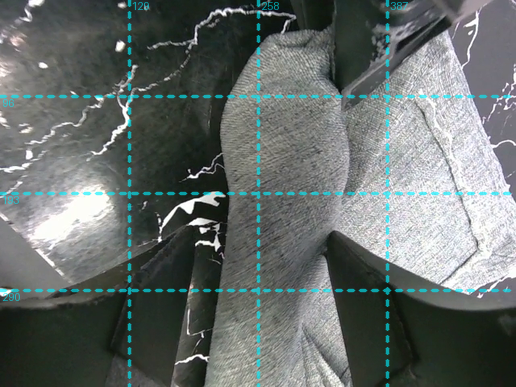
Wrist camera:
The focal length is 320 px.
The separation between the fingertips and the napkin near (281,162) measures 0.040 meters.
